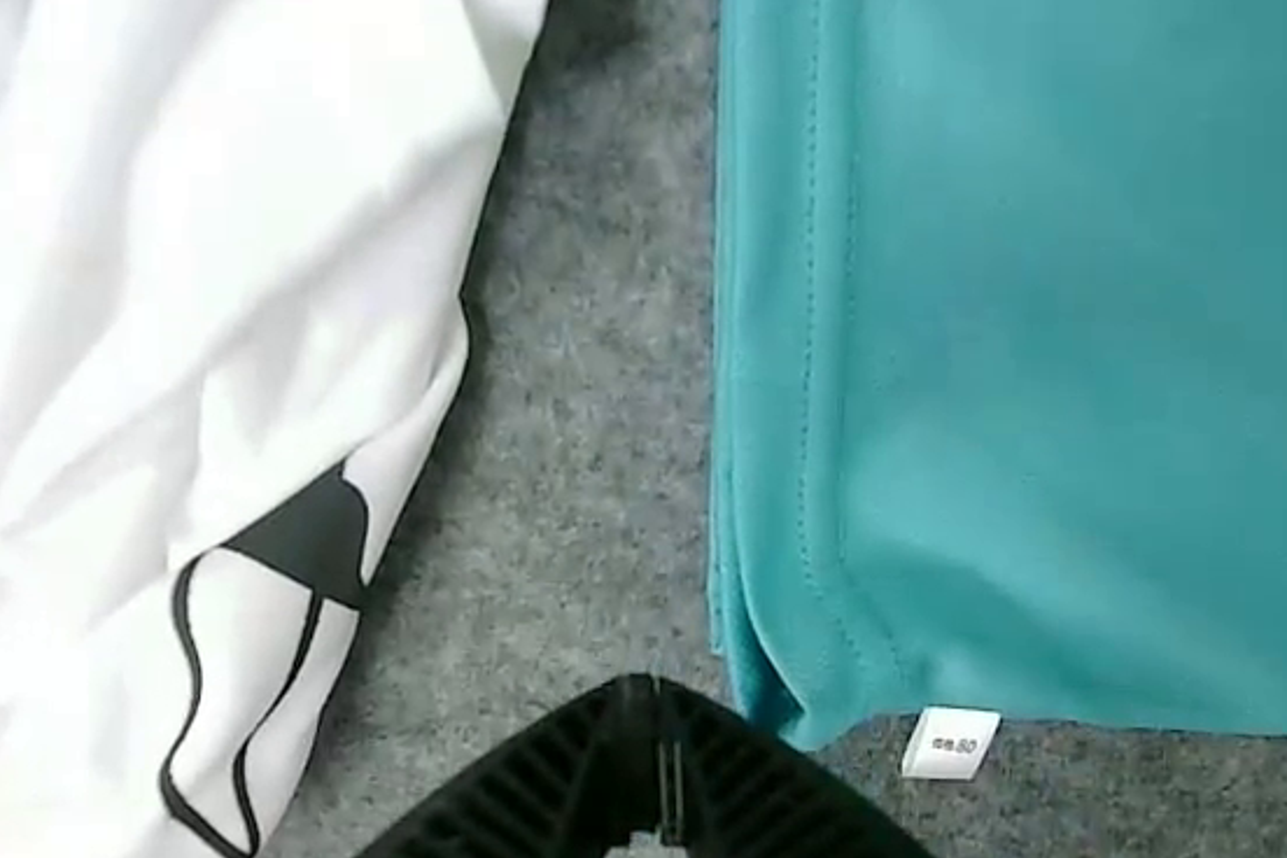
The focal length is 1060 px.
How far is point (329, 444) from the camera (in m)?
0.162
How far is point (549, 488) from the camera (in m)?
0.184
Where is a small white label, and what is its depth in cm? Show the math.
Position in the image: (952, 744)
Edges: (907, 742), (990, 748)
Size in the image = sqrt((990 - 907)**2 + (748 - 742)**2) = 83 px
Real size ~ 1.6 cm
Depth = focal length * real size / size in the image = 1060 * 1.6 / 83 = 20.4 cm
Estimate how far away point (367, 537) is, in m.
0.164
